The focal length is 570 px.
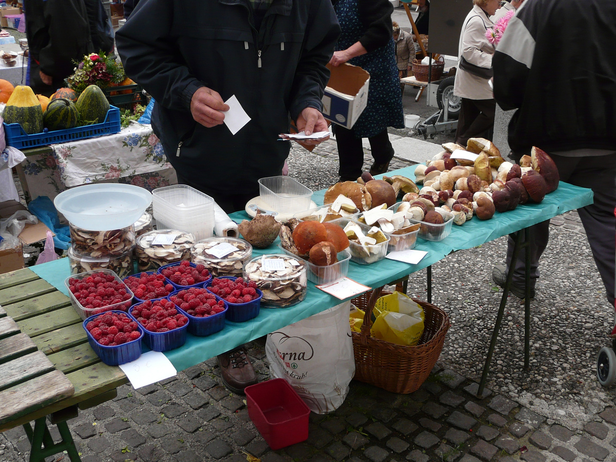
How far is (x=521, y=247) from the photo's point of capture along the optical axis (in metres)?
2.89

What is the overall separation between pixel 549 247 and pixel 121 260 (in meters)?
3.68

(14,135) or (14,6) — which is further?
(14,6)

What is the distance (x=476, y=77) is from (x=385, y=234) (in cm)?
394

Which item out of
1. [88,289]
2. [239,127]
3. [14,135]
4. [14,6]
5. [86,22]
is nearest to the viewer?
[88,289]

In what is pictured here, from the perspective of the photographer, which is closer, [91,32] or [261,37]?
[261,37]

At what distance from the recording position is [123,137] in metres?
4.35

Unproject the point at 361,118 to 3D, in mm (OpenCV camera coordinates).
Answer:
(461, -966, 4908)

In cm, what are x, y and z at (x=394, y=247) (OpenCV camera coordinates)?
(37, 7, 240)

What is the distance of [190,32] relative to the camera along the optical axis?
2528mm

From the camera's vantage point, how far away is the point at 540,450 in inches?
101

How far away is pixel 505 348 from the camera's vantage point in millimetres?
3317

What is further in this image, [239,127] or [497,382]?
[497,382]

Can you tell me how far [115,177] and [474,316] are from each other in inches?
112

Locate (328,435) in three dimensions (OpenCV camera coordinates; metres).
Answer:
(0.10, 0.98, 2.69)

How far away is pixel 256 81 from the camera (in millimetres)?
2656

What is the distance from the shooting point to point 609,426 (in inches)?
106

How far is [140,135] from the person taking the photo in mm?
4416

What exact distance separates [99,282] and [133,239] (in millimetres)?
240

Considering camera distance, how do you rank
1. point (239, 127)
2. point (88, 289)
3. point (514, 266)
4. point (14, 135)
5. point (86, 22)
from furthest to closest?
point (86, 22), point (14, 135), point (514, 266), point (239, 127), point (88, 289)

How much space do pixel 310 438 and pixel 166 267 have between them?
122 cm

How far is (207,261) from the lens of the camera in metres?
2.02

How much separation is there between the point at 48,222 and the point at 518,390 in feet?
11.6
